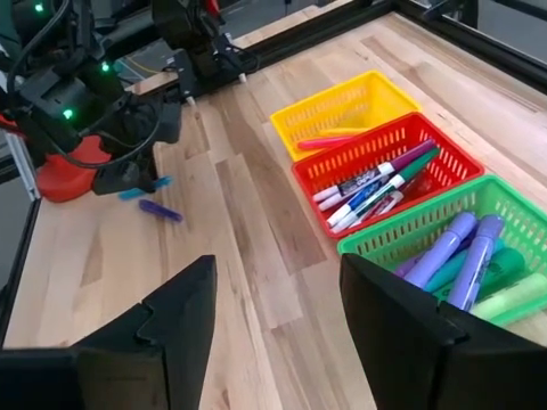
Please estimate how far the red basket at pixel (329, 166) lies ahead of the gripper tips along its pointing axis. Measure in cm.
31.1cm

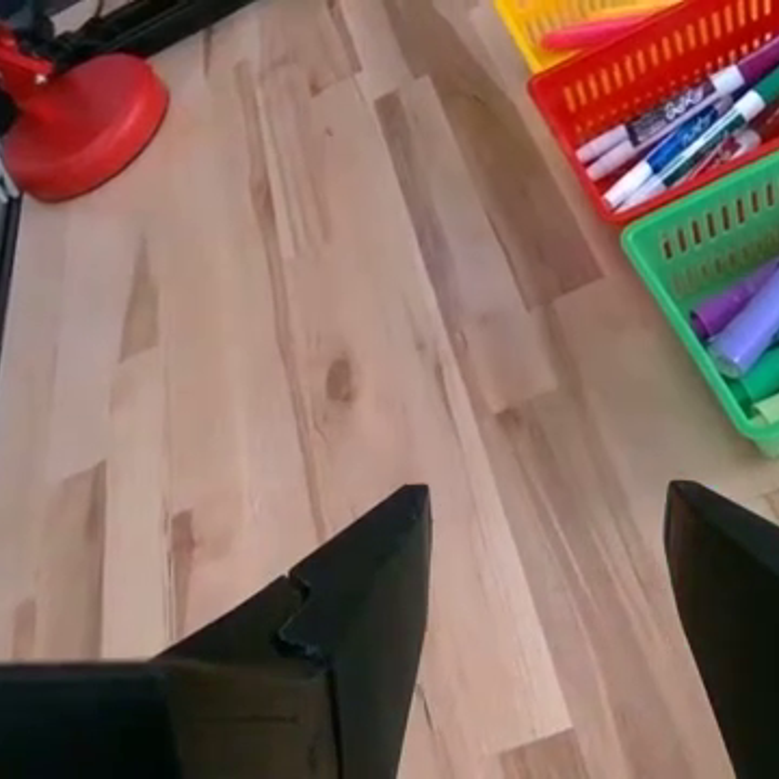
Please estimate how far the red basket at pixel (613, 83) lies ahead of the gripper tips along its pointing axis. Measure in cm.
31.2cm

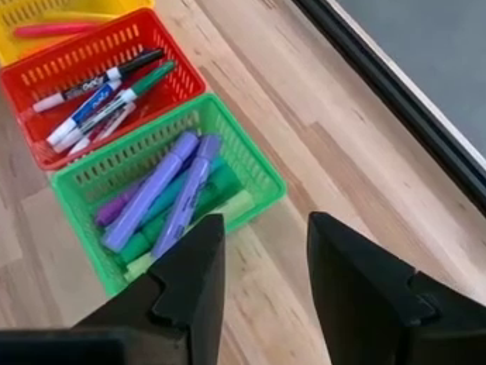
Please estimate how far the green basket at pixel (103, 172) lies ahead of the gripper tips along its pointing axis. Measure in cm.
25.2cm

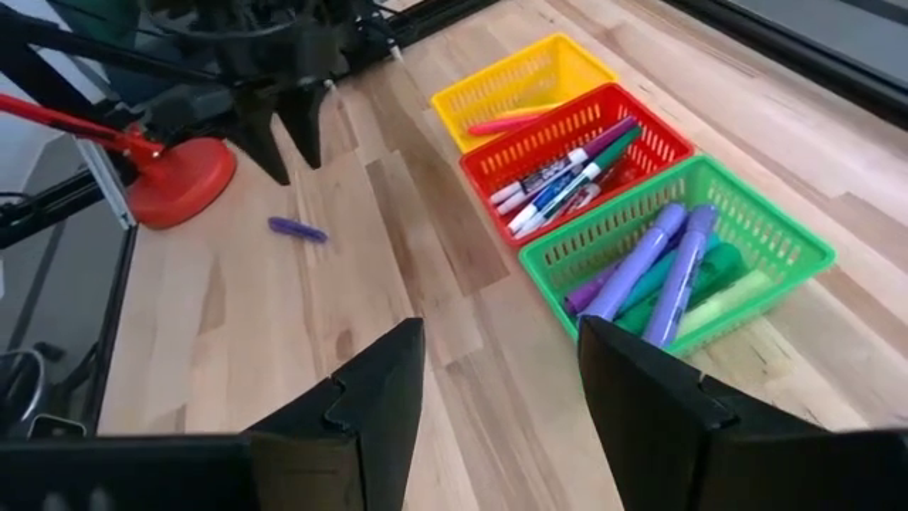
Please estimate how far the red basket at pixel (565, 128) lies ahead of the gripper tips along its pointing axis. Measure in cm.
32.7cm

